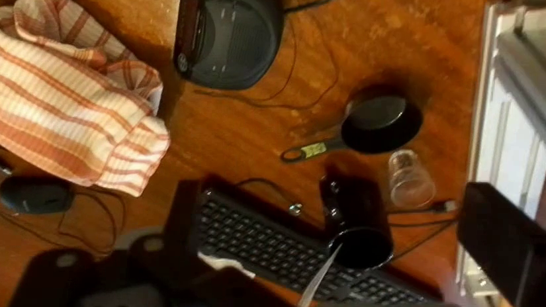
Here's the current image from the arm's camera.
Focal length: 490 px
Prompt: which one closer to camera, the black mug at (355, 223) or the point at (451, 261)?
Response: the black mug at (355, 223)

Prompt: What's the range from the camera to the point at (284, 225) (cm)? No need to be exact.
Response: 70 cm

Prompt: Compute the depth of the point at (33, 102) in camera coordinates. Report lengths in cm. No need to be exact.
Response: 48 cm

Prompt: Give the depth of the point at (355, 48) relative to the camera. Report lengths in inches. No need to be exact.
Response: 21 in

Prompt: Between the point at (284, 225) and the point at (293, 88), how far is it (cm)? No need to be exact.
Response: 22 cm

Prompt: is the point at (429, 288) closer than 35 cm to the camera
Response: no

